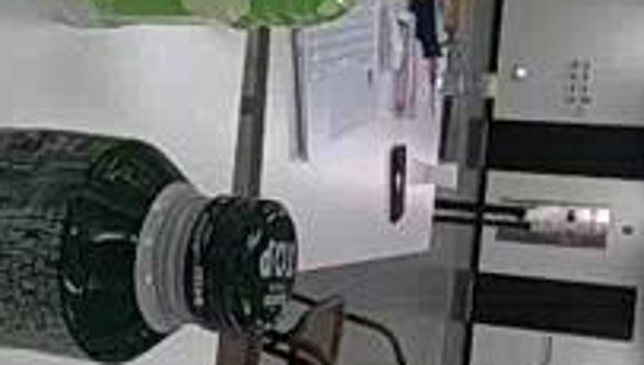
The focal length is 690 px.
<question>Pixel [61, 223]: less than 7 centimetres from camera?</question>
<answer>no</answer>
